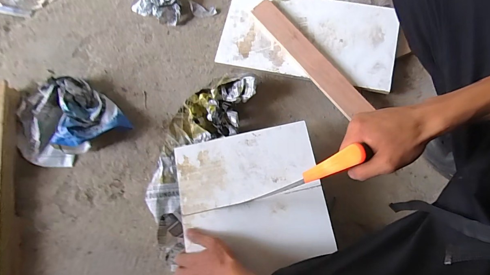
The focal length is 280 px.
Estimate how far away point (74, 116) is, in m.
0.594
